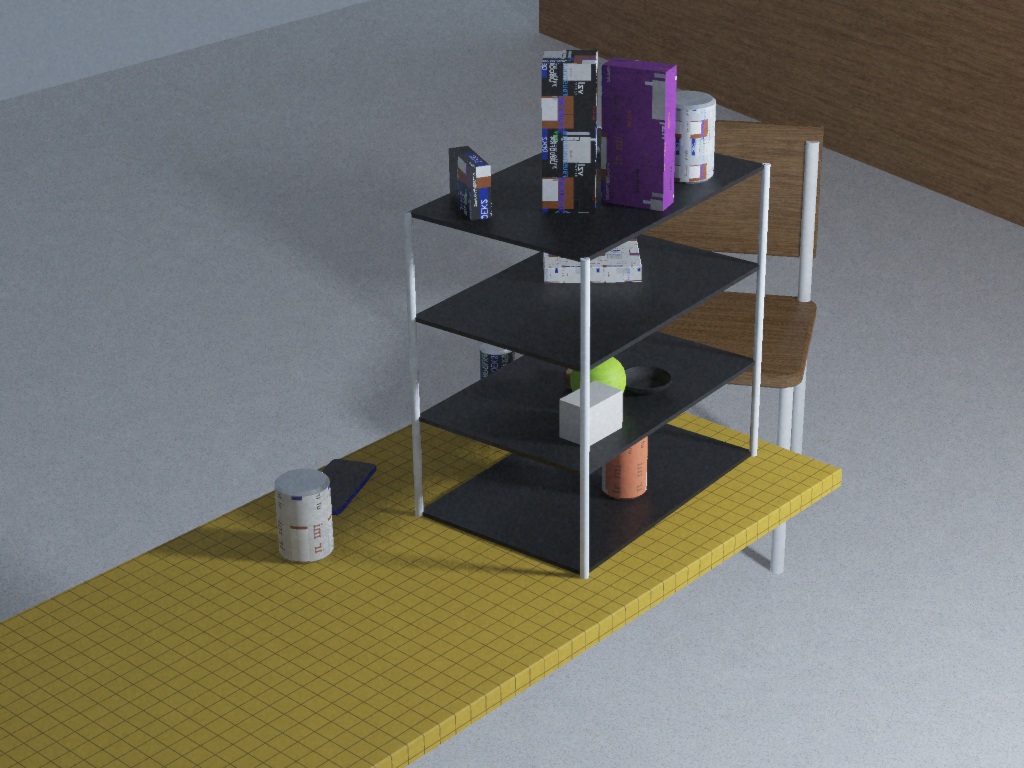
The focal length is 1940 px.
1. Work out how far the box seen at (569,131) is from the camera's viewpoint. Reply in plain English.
Approximately 2.5 m.
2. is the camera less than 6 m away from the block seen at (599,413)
Yep.
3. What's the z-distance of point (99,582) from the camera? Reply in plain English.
Depth: 2.6 m.
